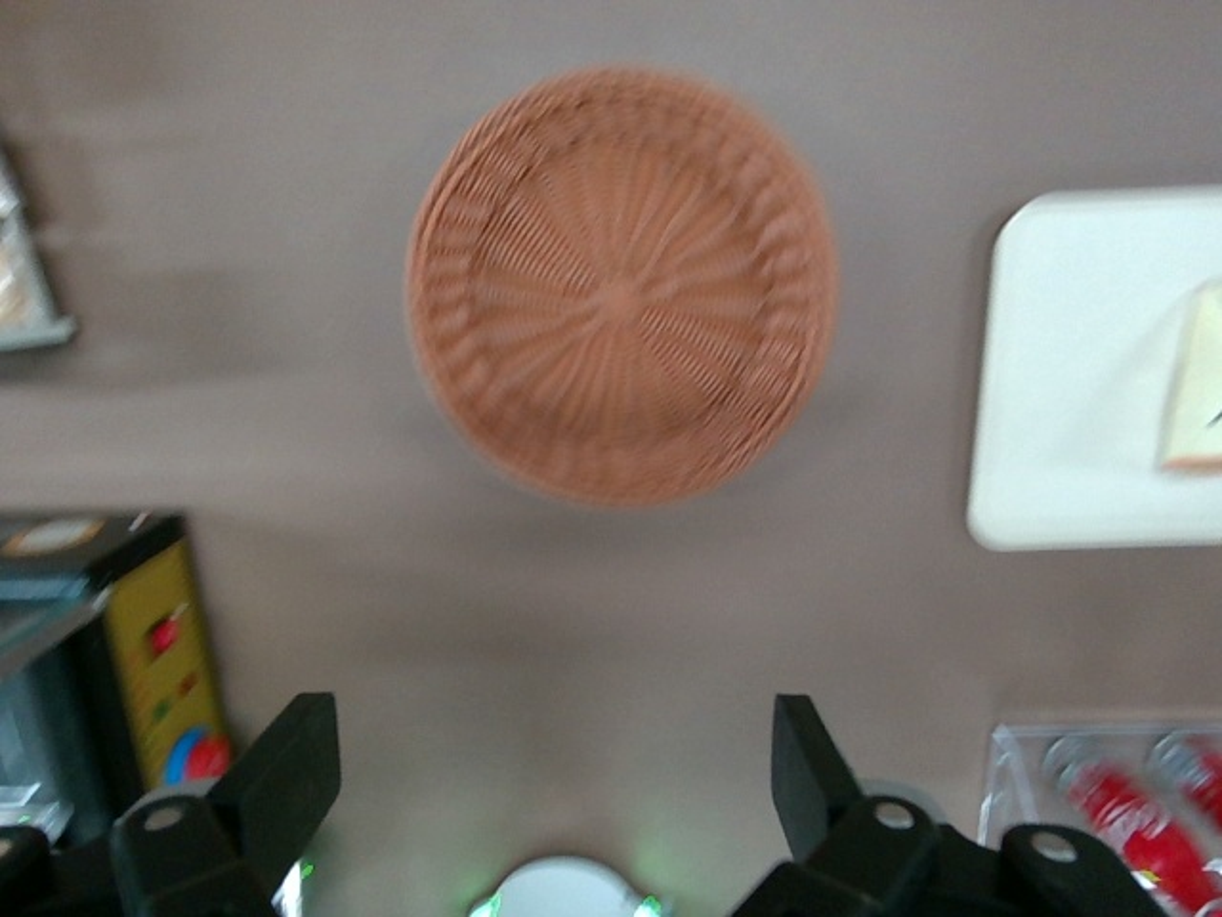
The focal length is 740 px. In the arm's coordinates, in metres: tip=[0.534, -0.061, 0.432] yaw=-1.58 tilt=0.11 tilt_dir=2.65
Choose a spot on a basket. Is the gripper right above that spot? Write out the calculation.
Basket: pixel (621, 287)
Going straight down, the gripper lands at: (623, 395)
Gap right in the image ≈ -0.001 m
Gap up in the image ≈ 0.081 m
Image right, in the arm's axes = (cos(yaw), sin(yaw)) = (cos(-1.58), sin(-1.58)) = (-0.009, -1.000)
Image up, in the arm's axes = (-sin(yaw), cos(yaw)) = (1.000, -0.009)
Move = gap right · image right + gap up · image up = -0.001 · (-0.009, -1.000) + 0.081 · (1.000, -0.009) = (0.081, 0.000) m
New position = tip + move = (0.534, -0.061) + (0.081, 0.000) = (0.615, -0.061) m
Distance to move = √(0.081² + 0.000²) = 0.081 m
Lined up (within 0.02 m)? 0.081 ≥ 0.02, so no
